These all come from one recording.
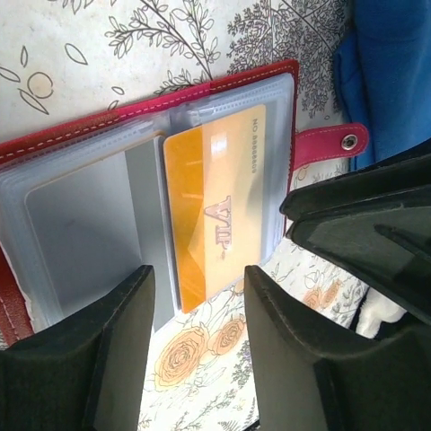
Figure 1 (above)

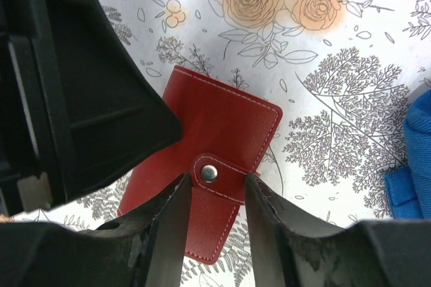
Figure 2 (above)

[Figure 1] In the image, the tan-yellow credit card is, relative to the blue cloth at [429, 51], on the left.
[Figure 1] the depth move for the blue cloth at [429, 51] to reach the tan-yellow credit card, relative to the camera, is closer
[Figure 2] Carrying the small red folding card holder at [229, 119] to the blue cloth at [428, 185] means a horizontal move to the right in the frame.
